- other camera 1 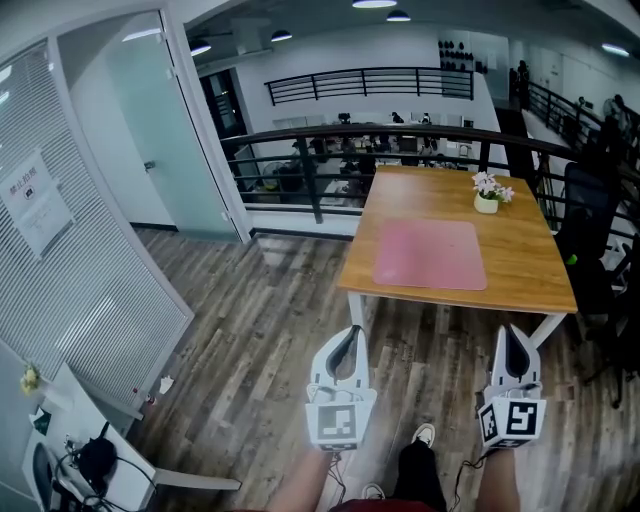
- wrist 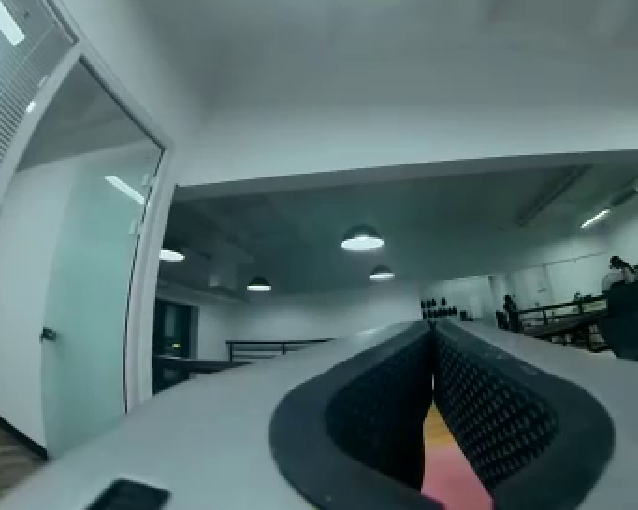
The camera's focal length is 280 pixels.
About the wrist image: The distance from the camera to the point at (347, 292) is 7.04 metres.
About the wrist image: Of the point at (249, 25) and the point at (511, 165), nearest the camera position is the point at (511, 165).
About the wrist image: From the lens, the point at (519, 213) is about 5.55 metres away.
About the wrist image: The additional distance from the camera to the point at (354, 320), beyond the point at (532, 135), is 5.28 metres.
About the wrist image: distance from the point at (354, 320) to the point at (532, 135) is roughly 5.87 metres
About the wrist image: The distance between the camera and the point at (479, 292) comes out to 6.09 metres.
